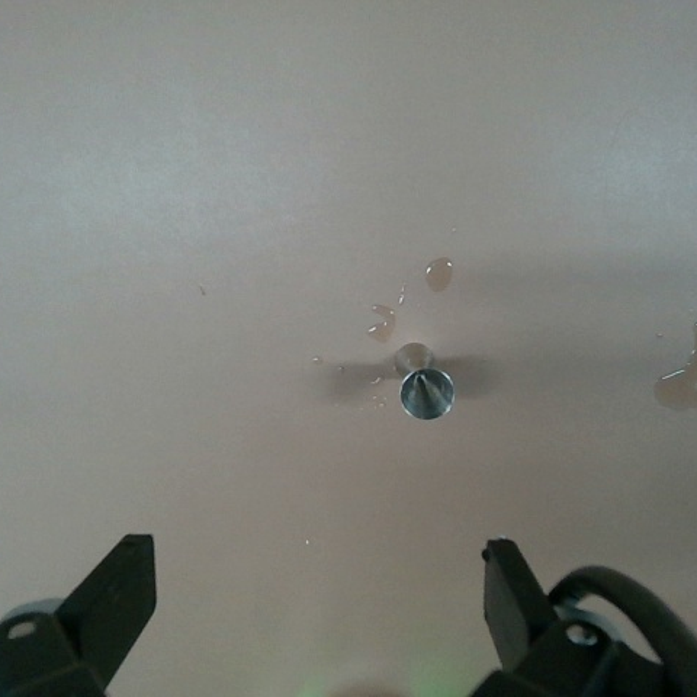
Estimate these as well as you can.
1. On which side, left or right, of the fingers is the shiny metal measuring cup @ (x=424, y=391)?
Right.
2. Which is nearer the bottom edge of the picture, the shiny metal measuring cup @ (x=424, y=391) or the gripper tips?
The gripper tips.
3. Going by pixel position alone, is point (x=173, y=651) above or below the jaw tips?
Below.
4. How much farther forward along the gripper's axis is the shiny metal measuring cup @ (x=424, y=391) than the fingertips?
0.343 m.
